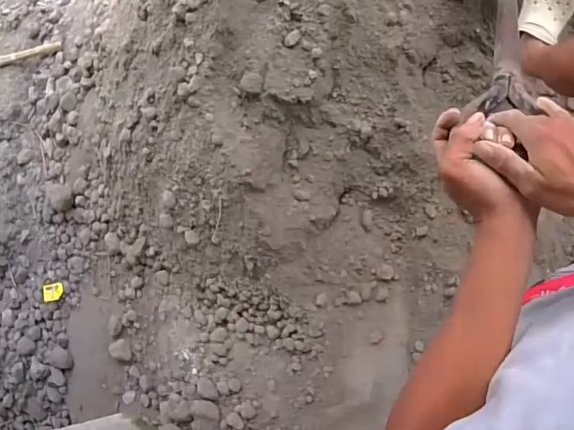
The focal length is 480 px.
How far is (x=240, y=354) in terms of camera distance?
1.541 m

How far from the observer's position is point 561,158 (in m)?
0.340

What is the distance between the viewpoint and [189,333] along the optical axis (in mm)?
1633

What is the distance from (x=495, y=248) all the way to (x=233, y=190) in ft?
3.183

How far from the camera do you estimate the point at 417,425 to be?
37.9 centimetres

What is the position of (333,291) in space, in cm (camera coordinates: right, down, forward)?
(13.3, 22.9, 142.8)

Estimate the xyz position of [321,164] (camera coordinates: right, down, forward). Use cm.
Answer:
(9.3, -13.7, 131.2)

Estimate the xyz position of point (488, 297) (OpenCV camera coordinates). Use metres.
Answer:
(0.162, 0.071, 0.369)

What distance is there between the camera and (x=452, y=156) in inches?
15.32

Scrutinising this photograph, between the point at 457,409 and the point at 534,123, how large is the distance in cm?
25.5

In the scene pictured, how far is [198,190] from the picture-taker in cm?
136.2

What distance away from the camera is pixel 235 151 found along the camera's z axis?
1.257 metres

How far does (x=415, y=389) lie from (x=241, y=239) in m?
1.009

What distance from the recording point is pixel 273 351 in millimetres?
1493

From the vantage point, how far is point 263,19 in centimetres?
114.7
